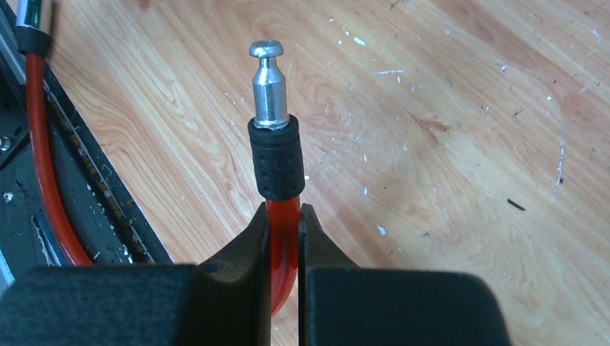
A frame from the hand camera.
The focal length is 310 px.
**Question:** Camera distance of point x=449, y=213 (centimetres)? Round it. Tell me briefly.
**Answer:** It's 18 centimetres away.

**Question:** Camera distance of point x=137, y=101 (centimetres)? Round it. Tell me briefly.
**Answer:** It's 26 centimetres away.

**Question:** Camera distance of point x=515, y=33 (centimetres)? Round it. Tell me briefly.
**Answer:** It's 18 centimetres away.

